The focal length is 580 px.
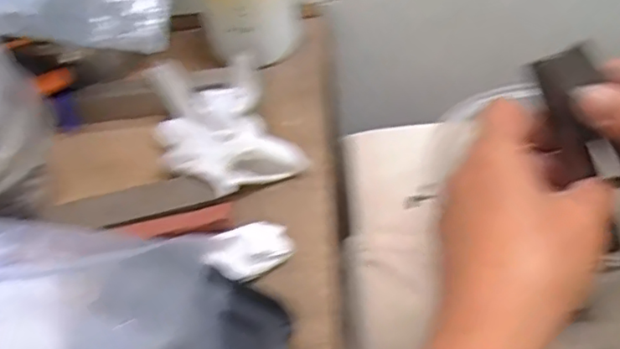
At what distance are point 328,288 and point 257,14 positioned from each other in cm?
20.4

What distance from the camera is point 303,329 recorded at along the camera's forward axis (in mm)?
322

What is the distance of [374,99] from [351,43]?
0.057 m

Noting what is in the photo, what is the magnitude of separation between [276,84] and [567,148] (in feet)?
0.770

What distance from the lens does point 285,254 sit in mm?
343

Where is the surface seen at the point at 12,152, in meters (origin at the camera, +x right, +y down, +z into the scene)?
(-0.178, -0.013, 0.347)

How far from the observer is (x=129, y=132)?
43.3cm

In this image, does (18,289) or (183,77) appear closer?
(18,289)

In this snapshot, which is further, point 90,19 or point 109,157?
point 109,157

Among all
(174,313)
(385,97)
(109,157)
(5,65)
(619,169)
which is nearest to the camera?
(619,169)

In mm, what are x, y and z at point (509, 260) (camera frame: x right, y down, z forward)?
(71, 31, 206)

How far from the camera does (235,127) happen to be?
1.351 ft

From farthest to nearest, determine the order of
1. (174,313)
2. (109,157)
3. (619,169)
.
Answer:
1. (109,157)
2. (174,313)
3. (619,169)

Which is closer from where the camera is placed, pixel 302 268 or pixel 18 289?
pixel 18 289

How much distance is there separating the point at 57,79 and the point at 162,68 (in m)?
0.077

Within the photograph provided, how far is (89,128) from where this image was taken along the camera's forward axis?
430mm

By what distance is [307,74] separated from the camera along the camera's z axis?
18.65 inches

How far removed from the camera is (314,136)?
422 millimetres

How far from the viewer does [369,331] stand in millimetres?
345

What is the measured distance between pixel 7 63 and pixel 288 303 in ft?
0.722

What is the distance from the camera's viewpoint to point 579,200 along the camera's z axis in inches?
9.24

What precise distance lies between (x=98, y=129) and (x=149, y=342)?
195mm

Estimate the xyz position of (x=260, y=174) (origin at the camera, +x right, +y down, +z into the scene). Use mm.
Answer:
(-32, 0, 370)
